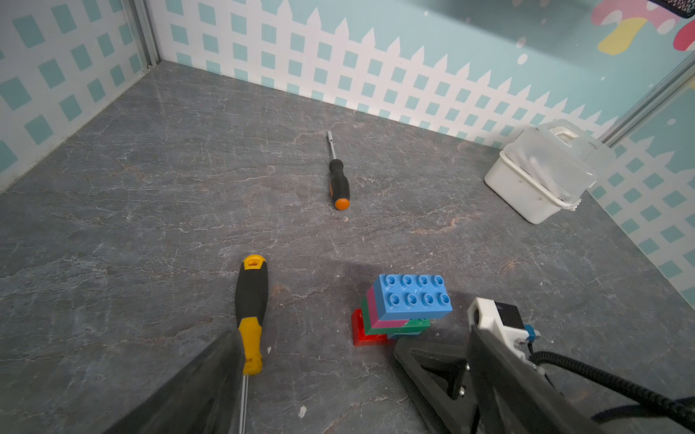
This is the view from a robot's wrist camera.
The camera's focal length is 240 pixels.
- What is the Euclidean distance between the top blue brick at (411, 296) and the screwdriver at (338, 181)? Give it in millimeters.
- 210 mm
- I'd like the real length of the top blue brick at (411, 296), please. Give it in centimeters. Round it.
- 7 cm
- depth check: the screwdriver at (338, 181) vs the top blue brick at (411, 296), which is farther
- the screwdriver
